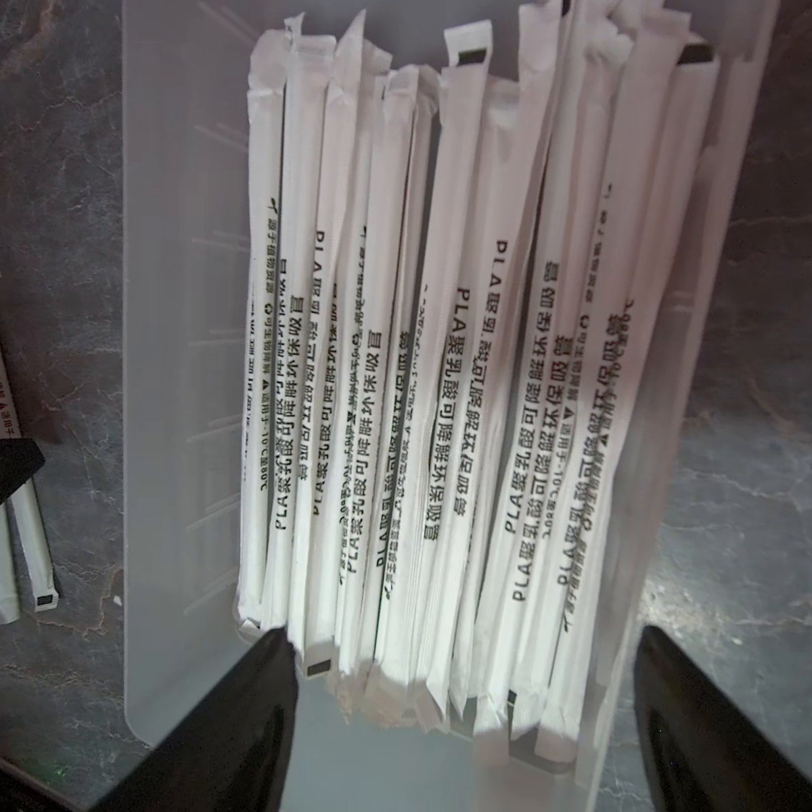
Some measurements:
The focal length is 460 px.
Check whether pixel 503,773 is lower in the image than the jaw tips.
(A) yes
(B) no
(A) yes
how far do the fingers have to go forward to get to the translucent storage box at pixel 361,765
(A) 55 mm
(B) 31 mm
(A) 55 mm
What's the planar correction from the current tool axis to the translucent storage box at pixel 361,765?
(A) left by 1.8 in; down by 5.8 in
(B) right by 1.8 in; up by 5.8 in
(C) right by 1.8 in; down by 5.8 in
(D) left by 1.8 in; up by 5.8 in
(A) left by 1.8 in; down by 5.8 in
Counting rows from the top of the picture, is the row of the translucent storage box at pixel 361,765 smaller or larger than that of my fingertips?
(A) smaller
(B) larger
(B) larger
